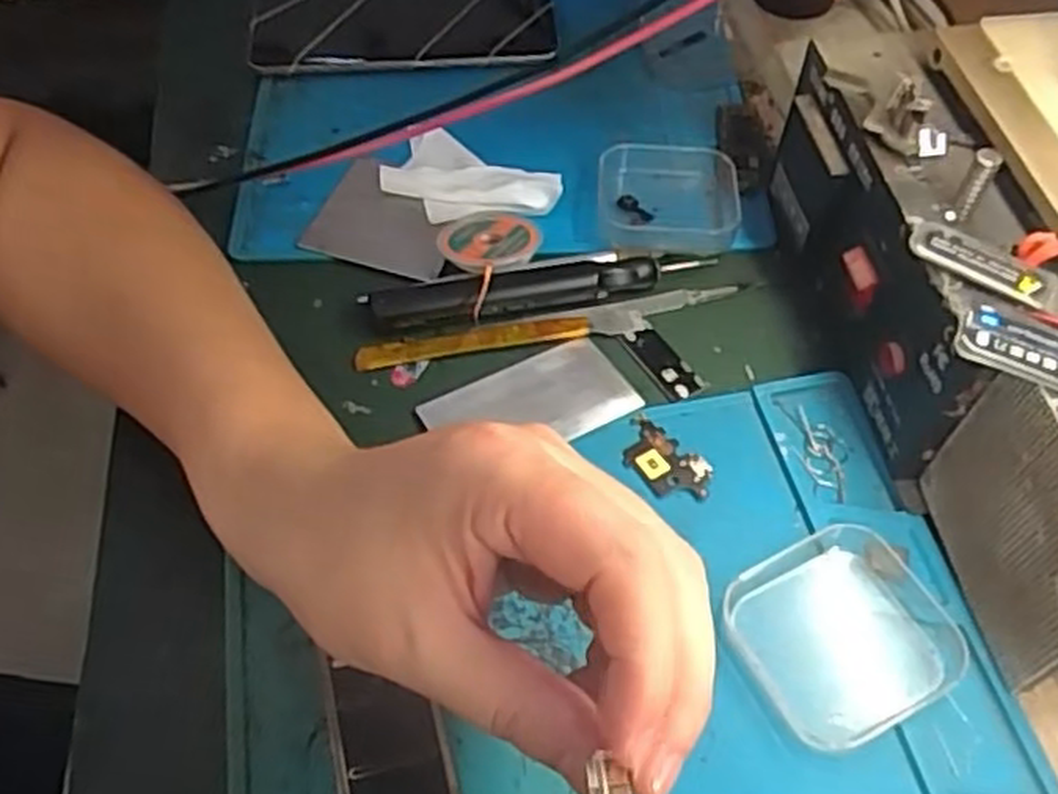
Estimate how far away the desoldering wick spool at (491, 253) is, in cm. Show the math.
Endpoints: (440, 232), (479, 315)
Physical span ≈ 4.1 cm
Apparent span = sqrt((479 - 440)^2 + (315 - 232)^2) = 92 px
Focal length ≈ 930 px
Depth = focal length * physical span / apparent span = 930 * 4.1 / 92 = 41.4 cm
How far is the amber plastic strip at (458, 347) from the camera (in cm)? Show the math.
Endpoints: (353, 360), (590, 322)
Physical span ≈ 10.0 cm
Apparent span = sqrt((590 - 353)^2 + (360 - 322)^2) = 240 px
Depth = focal length * physical span / apparent span = 930 * 10.0 / 240 = 38.8 cm
